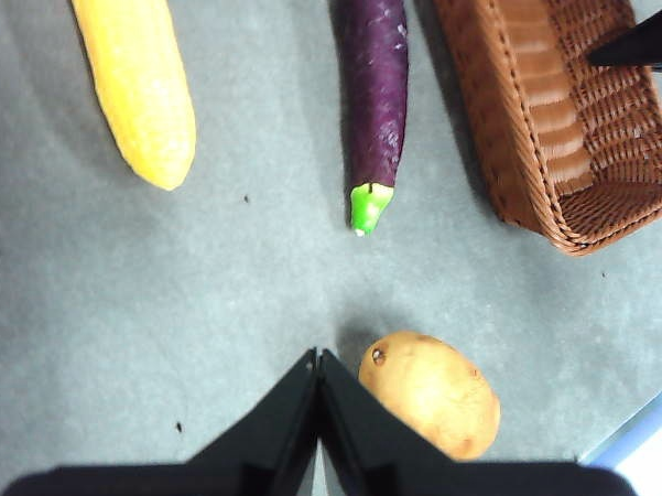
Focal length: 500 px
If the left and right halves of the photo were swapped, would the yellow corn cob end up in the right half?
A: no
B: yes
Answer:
B: yes
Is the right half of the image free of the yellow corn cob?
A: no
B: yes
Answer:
B: yes
